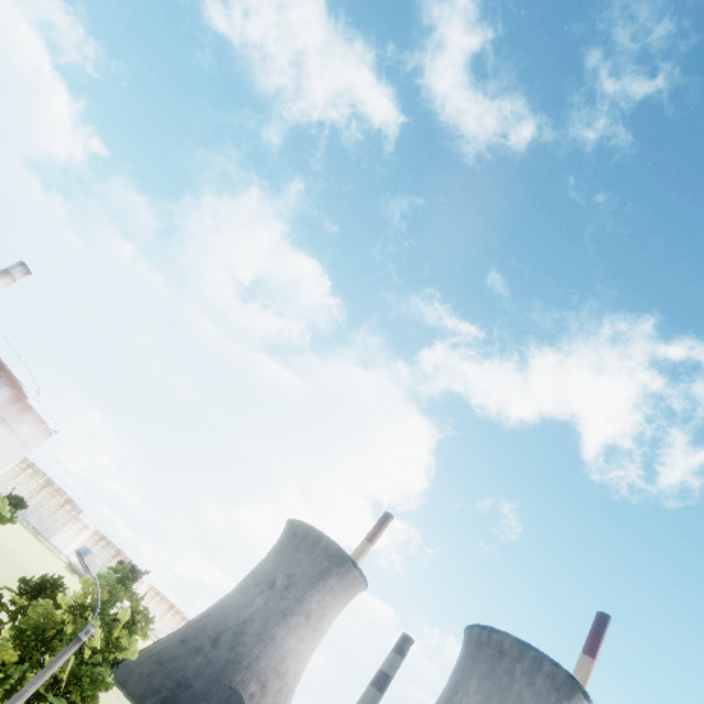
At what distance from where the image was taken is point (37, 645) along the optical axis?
17.4m

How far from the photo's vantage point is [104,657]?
17.7 m

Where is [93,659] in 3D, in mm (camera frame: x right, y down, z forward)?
(-9270, 11301, 17206)

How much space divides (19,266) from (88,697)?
4461 cm

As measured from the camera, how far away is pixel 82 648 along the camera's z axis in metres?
18.1

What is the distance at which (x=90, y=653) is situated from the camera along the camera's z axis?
17.5m

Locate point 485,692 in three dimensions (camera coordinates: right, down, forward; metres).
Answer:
(22.30, 56.25, 72.33)

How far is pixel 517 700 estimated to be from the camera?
2767 inches

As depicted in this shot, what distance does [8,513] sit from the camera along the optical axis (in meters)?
26.3

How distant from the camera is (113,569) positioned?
19519 mm

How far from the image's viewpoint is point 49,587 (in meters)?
23.7

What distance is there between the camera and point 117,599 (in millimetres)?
18638

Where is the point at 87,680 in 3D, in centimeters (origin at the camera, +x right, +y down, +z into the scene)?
(-930, 1182, 1678)
